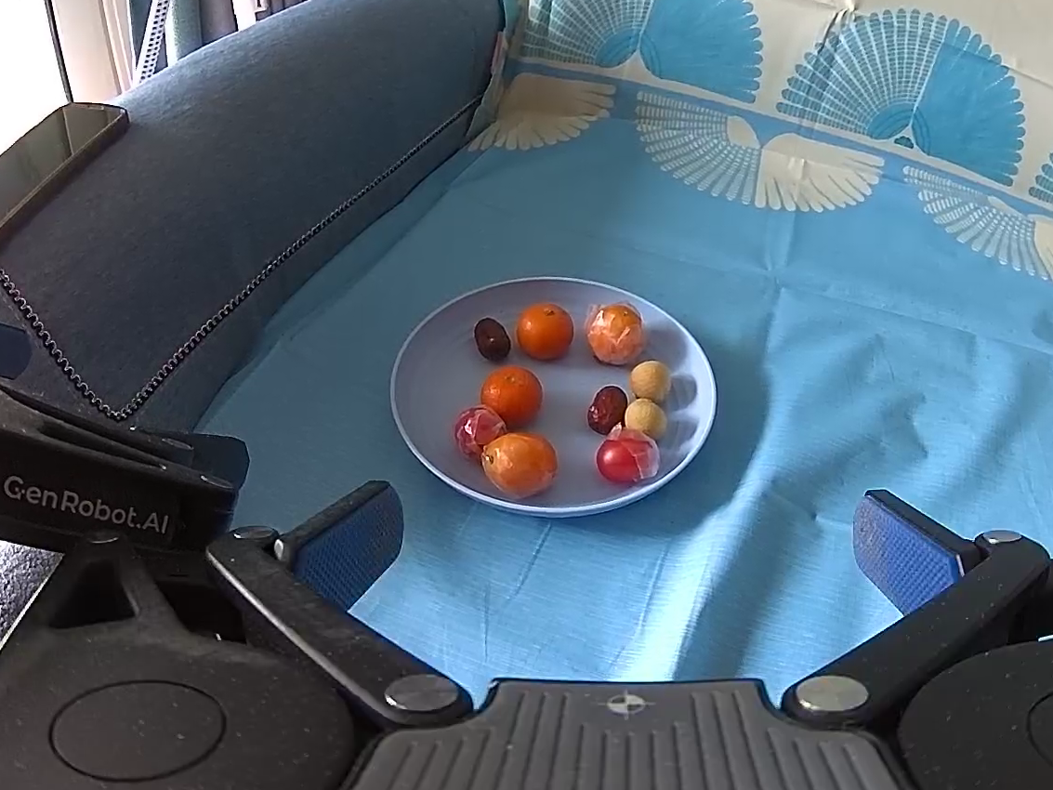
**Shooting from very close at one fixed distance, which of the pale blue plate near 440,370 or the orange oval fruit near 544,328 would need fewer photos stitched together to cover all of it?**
The orange oval fruit

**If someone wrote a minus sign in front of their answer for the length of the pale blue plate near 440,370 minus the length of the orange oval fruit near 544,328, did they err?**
Yes

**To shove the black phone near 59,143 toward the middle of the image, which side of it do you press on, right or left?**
Left

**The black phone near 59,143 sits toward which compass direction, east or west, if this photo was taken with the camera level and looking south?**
East

